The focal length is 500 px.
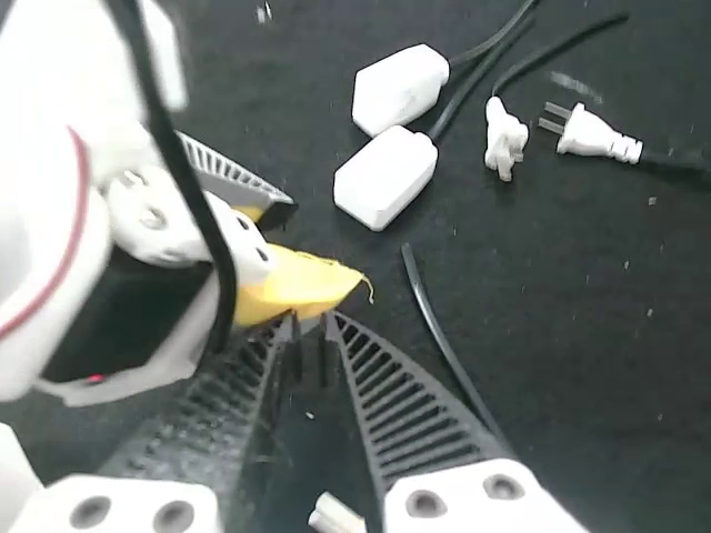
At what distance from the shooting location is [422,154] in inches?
9.58

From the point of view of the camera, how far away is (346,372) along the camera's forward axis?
10.6 cm

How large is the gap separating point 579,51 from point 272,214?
23.4cm

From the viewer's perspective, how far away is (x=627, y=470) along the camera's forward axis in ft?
0.63

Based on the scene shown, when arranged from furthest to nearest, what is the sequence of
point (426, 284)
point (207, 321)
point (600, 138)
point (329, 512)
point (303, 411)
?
point (600, 138) → point (426, 284) → point (303, 411) → point (329, 512) → point (207, 321)

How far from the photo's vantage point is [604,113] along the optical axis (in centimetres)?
27.8

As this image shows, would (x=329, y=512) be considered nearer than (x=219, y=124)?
Yes

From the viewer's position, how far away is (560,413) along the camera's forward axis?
0.20 metres

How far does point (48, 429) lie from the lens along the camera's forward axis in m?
0.21

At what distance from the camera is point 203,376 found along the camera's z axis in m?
0.10

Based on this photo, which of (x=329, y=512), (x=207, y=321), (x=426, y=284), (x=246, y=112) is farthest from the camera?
(x=246, y=112)

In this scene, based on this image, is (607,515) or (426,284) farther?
(426,284)

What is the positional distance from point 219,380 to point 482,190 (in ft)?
0.63

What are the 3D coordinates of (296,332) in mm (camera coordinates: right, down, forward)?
(-13, 18, 125)

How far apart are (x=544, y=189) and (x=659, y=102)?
0.09 metres

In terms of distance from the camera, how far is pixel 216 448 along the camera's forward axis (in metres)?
0.08

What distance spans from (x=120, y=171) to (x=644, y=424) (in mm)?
208

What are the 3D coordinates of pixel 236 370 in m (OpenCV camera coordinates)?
(-0.023, 0.023, 0.103)

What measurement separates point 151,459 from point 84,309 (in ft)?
0.10

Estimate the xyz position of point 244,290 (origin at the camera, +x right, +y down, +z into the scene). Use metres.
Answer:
(-0.025, 0.007, 0.119)

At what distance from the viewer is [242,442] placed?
8.6 centimetres

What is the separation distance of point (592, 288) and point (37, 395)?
0.25 m
